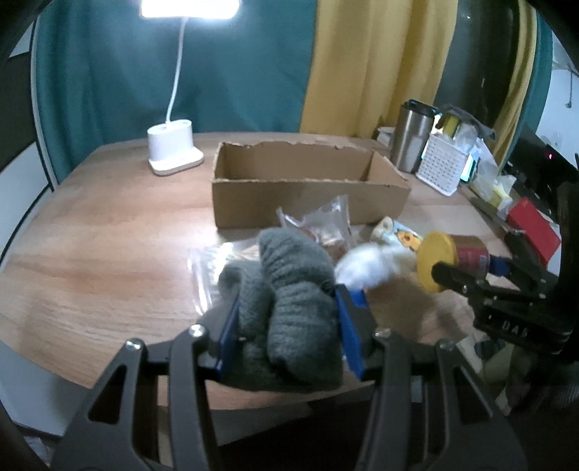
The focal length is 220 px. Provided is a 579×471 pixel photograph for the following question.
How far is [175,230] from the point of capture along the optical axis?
24.9cm

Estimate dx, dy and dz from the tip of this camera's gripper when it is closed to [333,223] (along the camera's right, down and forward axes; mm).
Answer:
(47, -47, 98)

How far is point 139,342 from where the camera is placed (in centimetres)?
6.4

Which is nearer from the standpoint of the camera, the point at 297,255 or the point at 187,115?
the point at 297,255

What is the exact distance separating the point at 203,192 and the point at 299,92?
1.238 ft

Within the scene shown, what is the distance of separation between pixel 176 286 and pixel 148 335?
5.8 centimetres

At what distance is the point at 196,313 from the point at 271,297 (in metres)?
0.12

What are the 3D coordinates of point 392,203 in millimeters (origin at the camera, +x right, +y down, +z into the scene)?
(141, -43, 275)

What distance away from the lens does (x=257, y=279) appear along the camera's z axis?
0.10 metres

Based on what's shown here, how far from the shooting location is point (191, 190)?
316 mm

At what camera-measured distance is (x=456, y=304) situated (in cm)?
20.7

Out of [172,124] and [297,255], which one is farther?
[172,124]

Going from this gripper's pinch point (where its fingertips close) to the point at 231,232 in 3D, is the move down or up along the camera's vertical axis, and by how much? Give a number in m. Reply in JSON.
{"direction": "up", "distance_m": 0.038}

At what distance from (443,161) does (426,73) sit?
33.9 centimetres

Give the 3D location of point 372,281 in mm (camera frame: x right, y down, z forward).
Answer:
(72, 40, 178)

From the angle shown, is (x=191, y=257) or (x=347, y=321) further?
(x=191, y=257)

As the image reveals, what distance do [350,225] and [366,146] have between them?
384 millimetres

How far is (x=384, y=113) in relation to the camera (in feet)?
1.98

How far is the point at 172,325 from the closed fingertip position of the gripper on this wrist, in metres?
0.12

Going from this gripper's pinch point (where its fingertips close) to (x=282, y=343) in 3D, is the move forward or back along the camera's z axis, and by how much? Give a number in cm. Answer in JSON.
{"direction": "back", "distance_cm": 4.6}

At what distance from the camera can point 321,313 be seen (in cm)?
9.5

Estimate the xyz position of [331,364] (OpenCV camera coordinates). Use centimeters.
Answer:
(2.0, 6.1, 9.0)

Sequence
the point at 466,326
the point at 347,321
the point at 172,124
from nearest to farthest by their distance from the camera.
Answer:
the point at 347,321 < the point at 466,326 < the point at 172,124

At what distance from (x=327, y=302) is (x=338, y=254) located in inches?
4.97

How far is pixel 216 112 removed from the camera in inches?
18.95

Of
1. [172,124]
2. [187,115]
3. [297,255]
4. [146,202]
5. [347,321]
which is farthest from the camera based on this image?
[187,115]

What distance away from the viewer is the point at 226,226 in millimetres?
261
